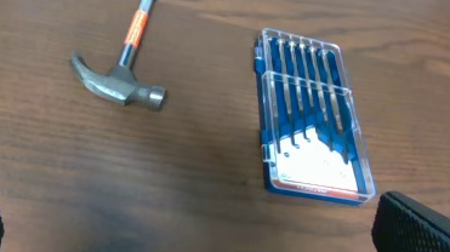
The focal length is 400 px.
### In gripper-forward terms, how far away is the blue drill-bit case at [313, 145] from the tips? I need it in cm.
~15.5 centimetres.

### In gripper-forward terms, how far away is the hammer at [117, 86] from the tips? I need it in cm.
~15.2 centimetres.

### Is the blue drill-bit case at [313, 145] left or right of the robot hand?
Right.

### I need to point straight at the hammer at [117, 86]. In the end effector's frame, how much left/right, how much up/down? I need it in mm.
43 millimetres left, 36 millimetres down.

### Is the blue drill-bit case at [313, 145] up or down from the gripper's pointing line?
Down.

